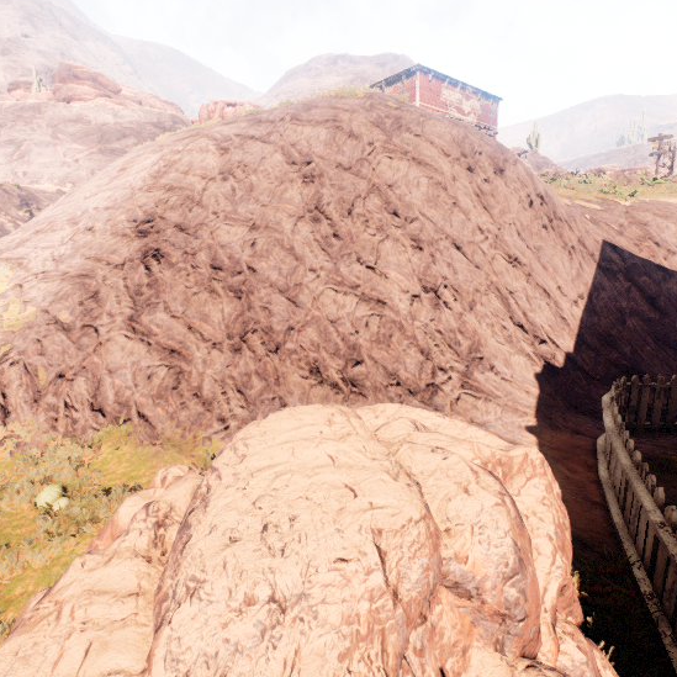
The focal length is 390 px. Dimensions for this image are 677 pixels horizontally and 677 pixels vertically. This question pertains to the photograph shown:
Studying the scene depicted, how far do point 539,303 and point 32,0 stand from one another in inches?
4446

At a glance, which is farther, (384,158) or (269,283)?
(384,158)

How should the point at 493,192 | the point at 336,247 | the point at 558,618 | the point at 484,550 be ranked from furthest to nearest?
the point at 493,192 → the point at 336,247 → the point at 558,618 → the point at 484,550

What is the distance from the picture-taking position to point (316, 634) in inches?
61.8

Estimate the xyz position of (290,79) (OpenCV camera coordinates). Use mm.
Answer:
(-8837, -47501, 69966)

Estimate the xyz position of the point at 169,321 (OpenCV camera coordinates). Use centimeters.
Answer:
(-347, -37, 801)

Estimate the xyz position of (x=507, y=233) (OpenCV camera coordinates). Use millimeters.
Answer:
(4226, -2651, 9874)

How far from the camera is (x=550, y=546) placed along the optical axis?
2.73 meters

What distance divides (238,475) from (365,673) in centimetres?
114

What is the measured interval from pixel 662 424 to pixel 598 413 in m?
0.94

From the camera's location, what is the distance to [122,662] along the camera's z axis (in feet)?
5.05

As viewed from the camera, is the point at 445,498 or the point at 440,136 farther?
the point at 440,136

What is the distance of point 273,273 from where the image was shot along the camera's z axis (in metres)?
8.80

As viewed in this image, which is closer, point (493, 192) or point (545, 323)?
point (545, 323)

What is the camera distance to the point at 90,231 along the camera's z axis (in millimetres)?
10214

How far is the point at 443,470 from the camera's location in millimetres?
2452

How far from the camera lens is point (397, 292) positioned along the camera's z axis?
8.68 m

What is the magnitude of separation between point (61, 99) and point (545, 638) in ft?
205

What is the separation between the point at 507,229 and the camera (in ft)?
32.5

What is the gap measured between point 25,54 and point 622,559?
95461 mm

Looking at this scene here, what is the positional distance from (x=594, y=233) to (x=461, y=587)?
1233 cm

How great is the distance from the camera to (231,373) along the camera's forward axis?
743 centimetres

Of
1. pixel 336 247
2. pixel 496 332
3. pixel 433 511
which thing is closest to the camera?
pixel 433 511
